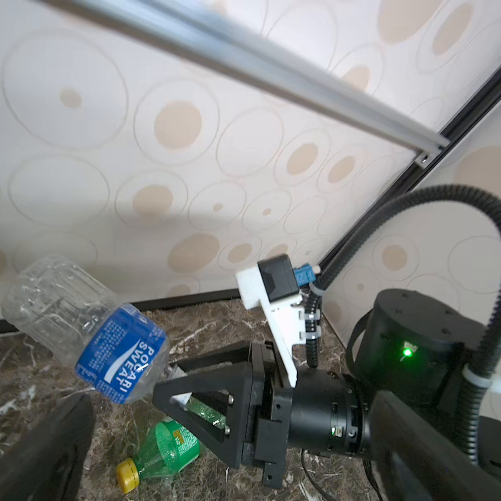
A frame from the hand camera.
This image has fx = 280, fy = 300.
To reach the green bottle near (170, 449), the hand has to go left.
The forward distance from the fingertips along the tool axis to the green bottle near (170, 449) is 15 cm.
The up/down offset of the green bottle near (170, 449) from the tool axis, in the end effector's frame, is 27 cm down.
